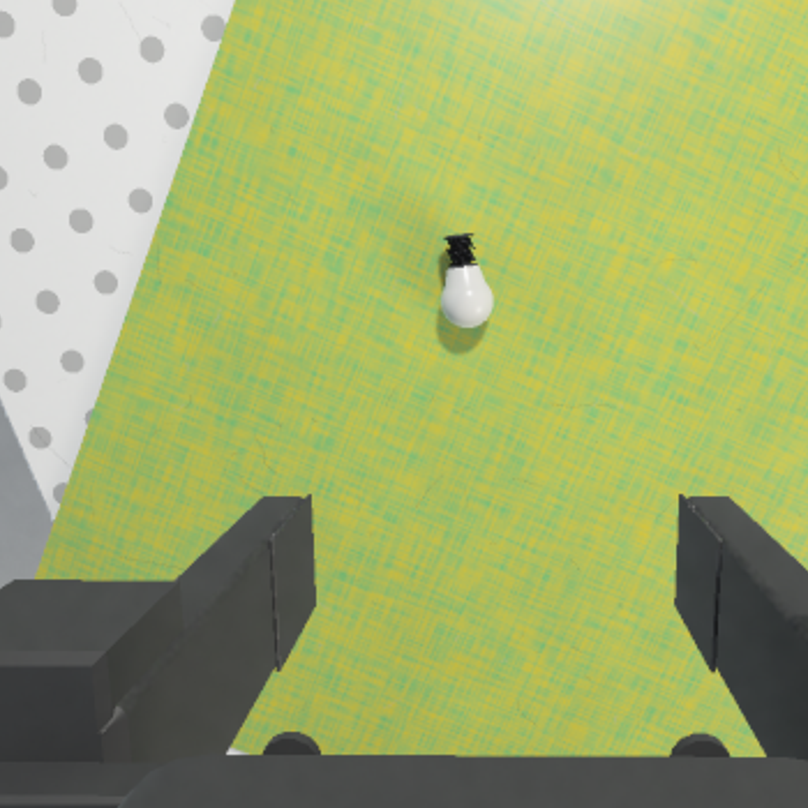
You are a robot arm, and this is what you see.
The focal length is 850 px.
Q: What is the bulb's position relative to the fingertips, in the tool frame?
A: left 11 millimetres; up 46 millimetres; forward 170 millimetres
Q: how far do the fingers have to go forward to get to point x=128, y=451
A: approximately 183 millimetres
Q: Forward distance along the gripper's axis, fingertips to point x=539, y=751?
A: approximately 188 millimetres
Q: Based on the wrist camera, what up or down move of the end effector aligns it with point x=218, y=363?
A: up 15 millimetres
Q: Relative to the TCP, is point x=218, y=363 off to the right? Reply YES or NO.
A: NO
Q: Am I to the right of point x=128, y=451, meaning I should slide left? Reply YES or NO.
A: YES
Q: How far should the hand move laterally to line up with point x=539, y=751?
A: right 20 millimetres
